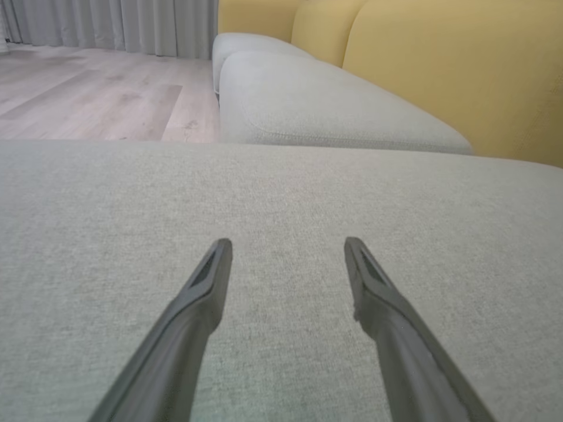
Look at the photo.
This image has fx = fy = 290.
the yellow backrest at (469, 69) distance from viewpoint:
74.5 cm
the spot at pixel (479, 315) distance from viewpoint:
16.4 cm
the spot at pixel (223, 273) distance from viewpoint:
9.1 cm
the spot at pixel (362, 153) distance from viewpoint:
37.5 cm
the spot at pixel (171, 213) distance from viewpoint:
20.9 cm
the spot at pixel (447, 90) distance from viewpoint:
81.7 cm
